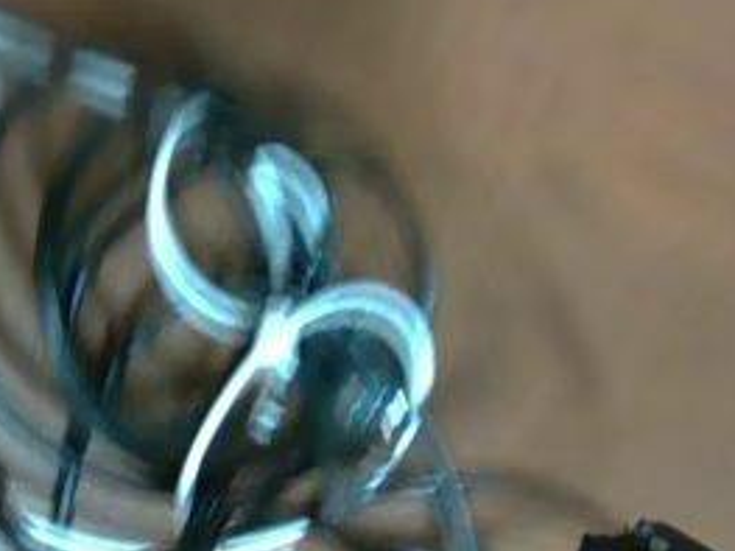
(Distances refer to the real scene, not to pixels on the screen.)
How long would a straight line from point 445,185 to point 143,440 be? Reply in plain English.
About 10.8 centimeters, straight-line.

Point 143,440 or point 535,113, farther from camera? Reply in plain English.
Looks like point 535,113.

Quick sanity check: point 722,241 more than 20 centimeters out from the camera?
Yes

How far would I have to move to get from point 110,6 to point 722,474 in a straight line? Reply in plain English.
It's about 24.3 centimeters.

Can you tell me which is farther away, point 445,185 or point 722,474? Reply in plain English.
Point 722,474, by depth.

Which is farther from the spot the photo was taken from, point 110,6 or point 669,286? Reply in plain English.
I think point 669,286.

